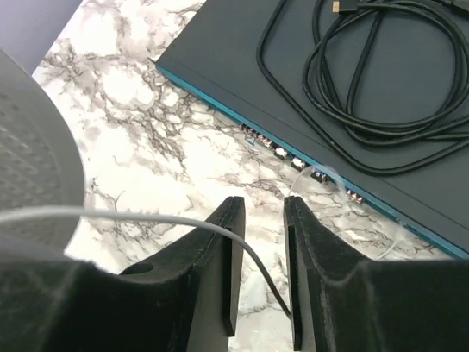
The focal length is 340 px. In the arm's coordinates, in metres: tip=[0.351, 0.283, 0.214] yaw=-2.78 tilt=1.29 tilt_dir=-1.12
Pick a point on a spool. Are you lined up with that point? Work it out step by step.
Spool: at (30, 160)
Spot straight below the gripper: (326, 252)
Gap right in the picture ≈ -0.053 m
Gap up in the picture ≈ 0.001 m
Picture right, in the arm's axes = (cos(yaw), sin(yaw)) = (cos(-2.78), sin(-2.78)) = (-0.935, -0.354)
Picture up, in the arm's axes = (-sin(yaw), cos(yaw)) = (0.354, -0.935)
Move = gap right · picture right + gap up · picture up = -0.053 · (-0.935, -0.354) + 0.001 · (0.354, -0.935) = (0.050, 0.018) m
Target = tip + move = (0.351, 0.283) + (0.050, 0.018) = (0.401, 0.301) m
Distance to move = √(0.050² + 0.018²) = 0.053 m
Lined up (within 0.02 m)? 0.053 ≥ 0.02, so no
